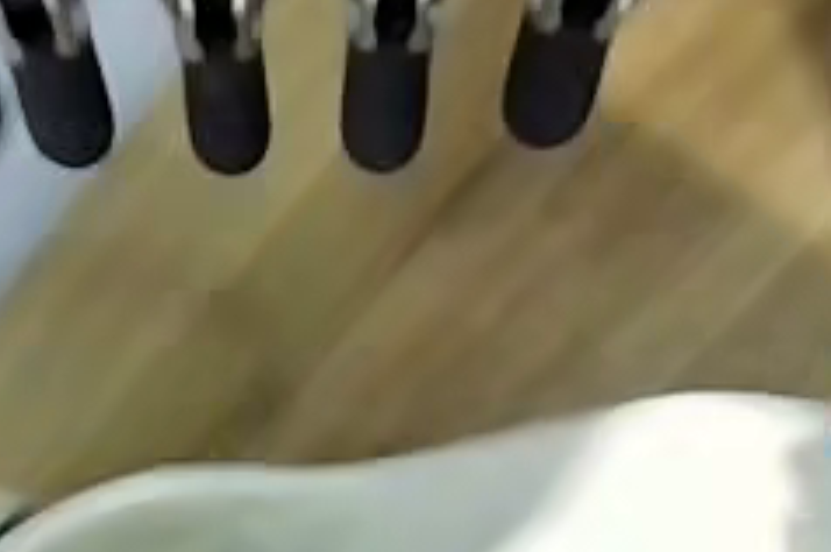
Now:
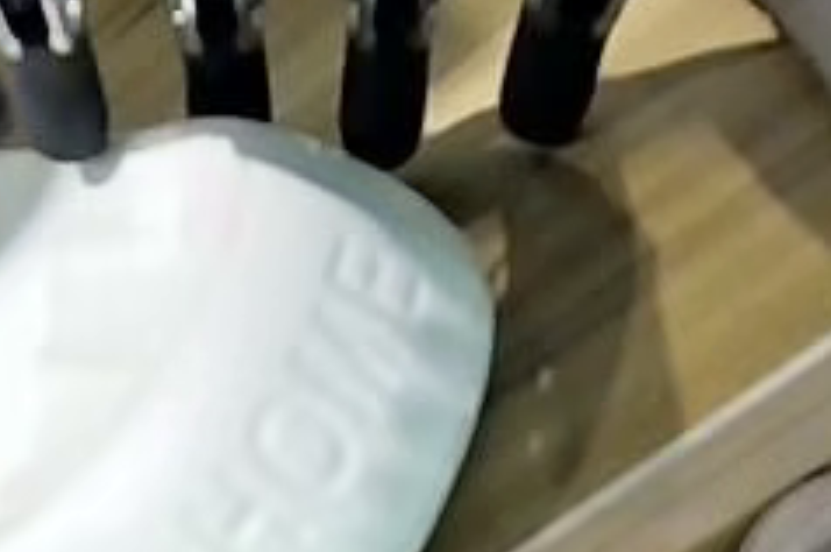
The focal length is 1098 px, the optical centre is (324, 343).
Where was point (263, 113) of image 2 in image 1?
on the gripper
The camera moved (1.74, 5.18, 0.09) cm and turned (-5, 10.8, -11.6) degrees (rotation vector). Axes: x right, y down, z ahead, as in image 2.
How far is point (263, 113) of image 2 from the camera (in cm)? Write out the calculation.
Same point in image 1: it moves with the camera, so can't triangulate
Depth: about 16.6 cm
